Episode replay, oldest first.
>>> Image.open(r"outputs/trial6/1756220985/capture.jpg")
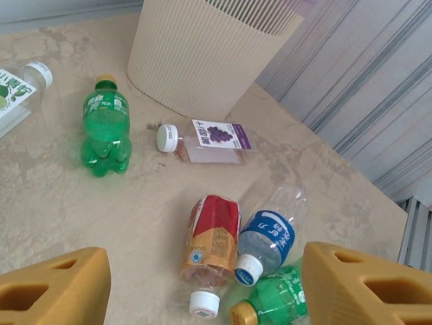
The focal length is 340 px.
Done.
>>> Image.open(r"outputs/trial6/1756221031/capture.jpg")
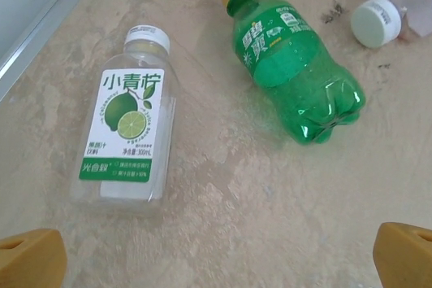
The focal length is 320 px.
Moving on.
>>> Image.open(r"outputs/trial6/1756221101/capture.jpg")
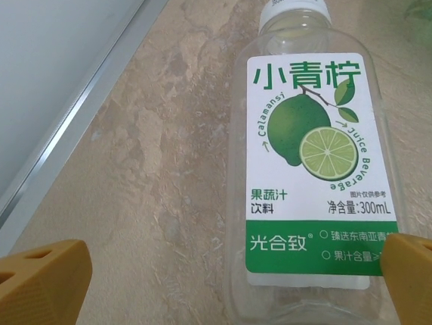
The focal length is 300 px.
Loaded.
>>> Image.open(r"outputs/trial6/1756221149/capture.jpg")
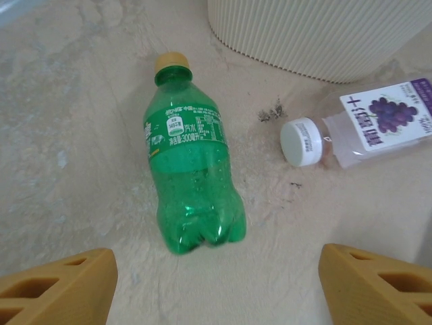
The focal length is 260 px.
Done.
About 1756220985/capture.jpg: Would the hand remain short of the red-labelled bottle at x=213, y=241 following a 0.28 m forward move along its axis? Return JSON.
{"result": false}
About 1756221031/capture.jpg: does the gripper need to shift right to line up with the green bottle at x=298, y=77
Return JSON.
{"result": true}
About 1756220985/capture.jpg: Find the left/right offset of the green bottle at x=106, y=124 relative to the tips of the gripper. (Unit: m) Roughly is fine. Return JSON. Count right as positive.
{"right_m": -0.12}
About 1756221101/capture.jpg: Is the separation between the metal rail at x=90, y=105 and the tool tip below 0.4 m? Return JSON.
{"result": true}
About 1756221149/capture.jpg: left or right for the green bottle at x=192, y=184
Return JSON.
{"result": "left"}
